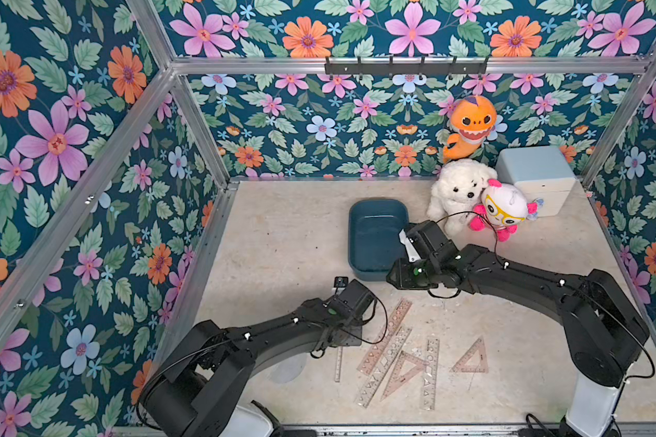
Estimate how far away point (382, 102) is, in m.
1.060
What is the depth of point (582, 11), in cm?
87.0
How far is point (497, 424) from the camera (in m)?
0.788
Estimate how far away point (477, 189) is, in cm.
98.7
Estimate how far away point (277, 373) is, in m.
0.853
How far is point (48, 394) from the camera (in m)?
0.644
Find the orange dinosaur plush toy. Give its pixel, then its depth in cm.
(474, 117), 98.3 cm
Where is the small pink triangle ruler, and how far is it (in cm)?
(474, 360), 87.3 cm
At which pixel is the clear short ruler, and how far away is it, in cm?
(431, 357), 87.3 cm
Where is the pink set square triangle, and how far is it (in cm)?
(408, 366), 86.1 cm
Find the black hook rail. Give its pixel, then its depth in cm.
(359, 68), 93.5 cm
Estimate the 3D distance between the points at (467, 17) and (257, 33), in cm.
49.4
